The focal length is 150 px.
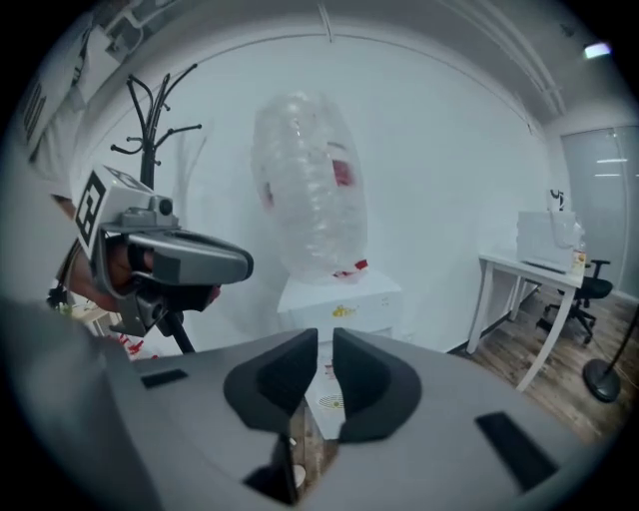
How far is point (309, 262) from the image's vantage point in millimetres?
355

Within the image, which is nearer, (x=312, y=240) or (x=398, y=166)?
(x=312, y=240)

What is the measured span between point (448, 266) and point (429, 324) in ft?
1.128

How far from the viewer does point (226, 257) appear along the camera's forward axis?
0.363ft

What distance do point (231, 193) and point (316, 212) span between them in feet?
1.427

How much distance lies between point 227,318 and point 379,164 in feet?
3.177

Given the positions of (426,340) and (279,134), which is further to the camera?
(426,340)

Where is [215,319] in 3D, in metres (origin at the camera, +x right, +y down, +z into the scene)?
(-0.520, 0.328, 0.611)

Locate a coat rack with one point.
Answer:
(150,109)

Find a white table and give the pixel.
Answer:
(529, 268)

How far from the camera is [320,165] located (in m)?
0.287

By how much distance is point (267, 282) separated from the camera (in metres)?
0.595

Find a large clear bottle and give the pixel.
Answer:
[310, 180]

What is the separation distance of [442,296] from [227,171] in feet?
3.967

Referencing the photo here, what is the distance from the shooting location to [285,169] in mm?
302

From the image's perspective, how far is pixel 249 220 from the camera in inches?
21.70

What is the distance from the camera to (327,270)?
358 millimetres

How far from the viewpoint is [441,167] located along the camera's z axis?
556mm

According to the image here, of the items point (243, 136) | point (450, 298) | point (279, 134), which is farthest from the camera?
point (450, 298)

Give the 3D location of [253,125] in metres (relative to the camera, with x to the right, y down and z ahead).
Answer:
(-0.282, -0.528, 0.478)
